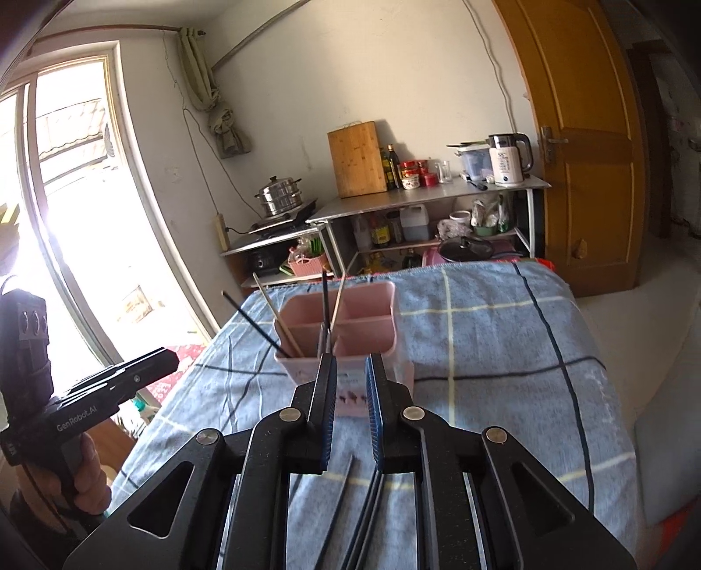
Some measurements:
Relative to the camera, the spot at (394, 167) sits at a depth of 144 cm.
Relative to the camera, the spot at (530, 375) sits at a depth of 28 cm.
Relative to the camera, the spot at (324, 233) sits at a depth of 135 cm.
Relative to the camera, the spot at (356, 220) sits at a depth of 159 cm.
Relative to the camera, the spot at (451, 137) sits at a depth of 128 cm.
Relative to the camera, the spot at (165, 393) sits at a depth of 149 cm.
